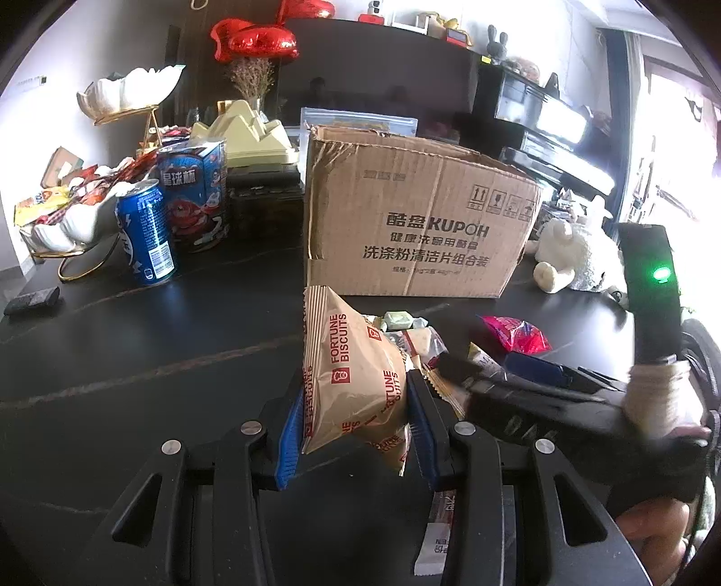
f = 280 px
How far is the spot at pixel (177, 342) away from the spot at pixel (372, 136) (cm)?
32.1 cm
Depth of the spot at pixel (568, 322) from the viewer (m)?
0.304 m
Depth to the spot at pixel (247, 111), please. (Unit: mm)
338 mm
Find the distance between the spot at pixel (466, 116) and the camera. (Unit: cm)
136.1 cm
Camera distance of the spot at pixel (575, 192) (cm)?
130.9 cm
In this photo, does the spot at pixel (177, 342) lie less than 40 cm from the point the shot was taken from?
Yes
